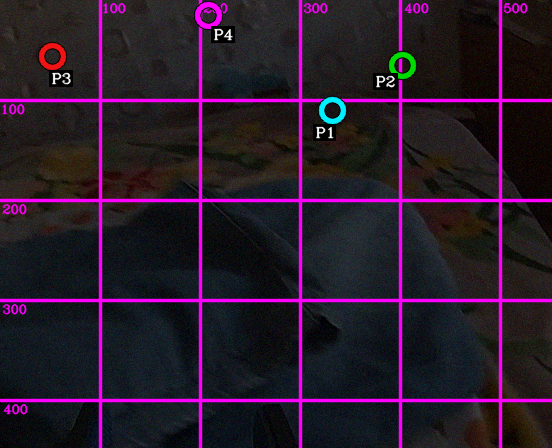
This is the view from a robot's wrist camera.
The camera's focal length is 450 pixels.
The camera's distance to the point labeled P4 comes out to 6.0 ft.
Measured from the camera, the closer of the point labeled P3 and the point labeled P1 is the point labeled P1.
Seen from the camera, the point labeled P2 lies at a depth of 6.2 ft.
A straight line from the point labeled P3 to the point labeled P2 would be 5.1 ft long.
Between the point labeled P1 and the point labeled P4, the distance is 2.9 ft.
